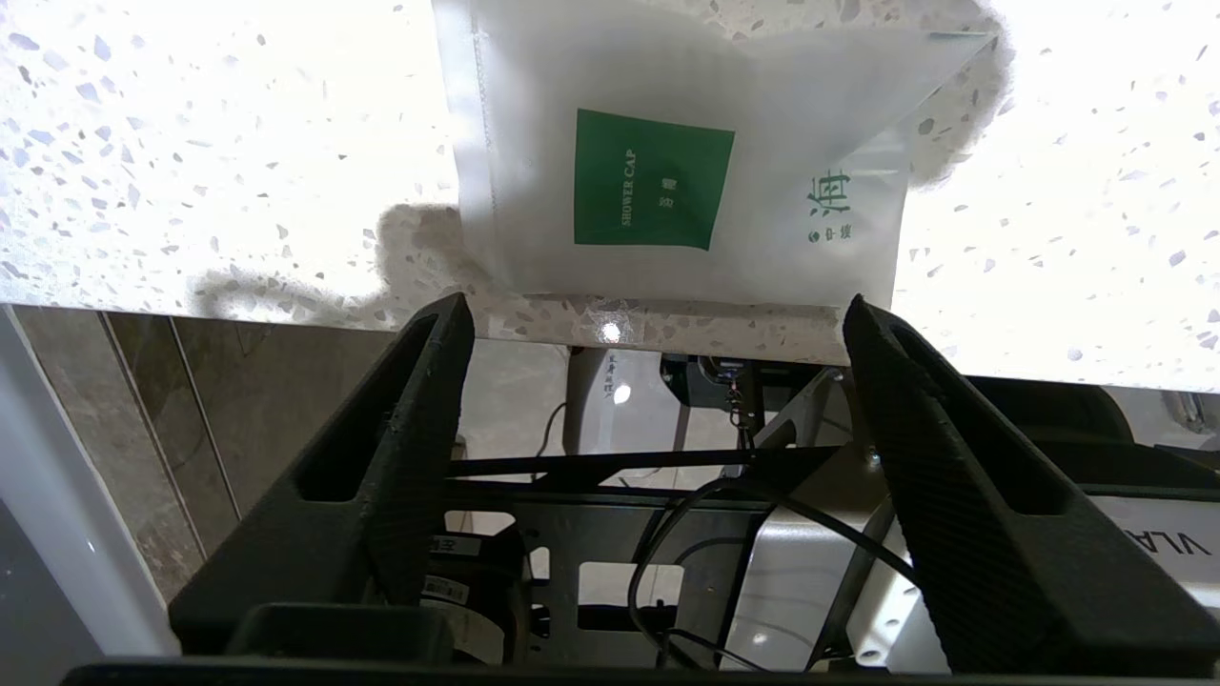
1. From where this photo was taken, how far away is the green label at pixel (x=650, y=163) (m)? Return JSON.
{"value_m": 0.126}
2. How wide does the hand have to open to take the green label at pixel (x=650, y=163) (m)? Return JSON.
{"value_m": 0.031}
